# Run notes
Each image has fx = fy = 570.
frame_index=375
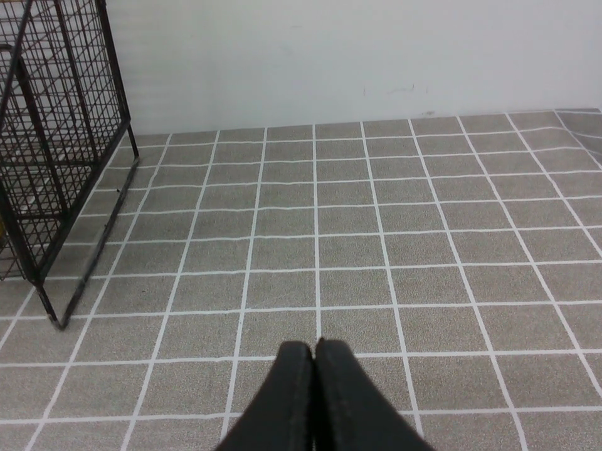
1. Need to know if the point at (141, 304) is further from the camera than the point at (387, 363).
yes
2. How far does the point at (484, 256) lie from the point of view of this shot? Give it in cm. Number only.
38
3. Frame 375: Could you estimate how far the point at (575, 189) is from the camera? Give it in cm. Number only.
44
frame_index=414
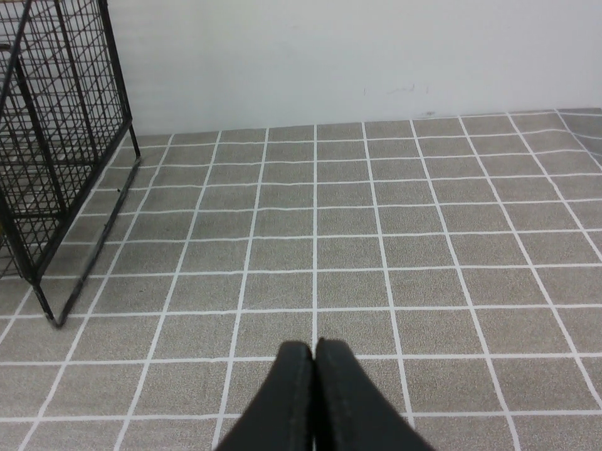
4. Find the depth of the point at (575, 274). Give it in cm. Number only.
36
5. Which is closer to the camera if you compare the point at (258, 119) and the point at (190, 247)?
point at (190, 247)
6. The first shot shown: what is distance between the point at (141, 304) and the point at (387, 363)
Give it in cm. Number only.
16
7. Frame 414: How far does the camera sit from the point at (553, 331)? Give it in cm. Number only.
32
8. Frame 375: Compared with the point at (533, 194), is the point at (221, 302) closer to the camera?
yes
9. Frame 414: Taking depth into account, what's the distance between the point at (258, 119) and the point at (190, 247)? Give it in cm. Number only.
20
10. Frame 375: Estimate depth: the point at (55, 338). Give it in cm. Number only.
34
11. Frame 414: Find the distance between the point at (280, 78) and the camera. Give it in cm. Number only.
54
